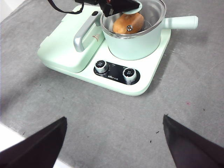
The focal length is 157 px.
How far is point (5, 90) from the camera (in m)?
0.547
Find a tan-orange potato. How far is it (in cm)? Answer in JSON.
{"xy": [128, 23], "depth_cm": 38.7}
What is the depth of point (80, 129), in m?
0.418
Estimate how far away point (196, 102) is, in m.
0.392
